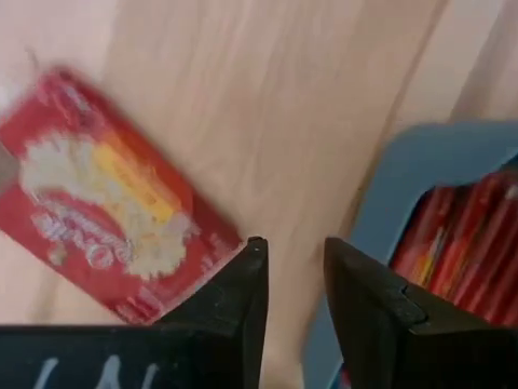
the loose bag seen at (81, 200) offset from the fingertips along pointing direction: 11.4 centimeters
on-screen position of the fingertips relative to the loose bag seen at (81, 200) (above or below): Below
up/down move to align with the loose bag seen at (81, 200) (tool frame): Down 2.3 centimeters
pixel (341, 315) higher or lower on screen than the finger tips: Lower
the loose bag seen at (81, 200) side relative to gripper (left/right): Left
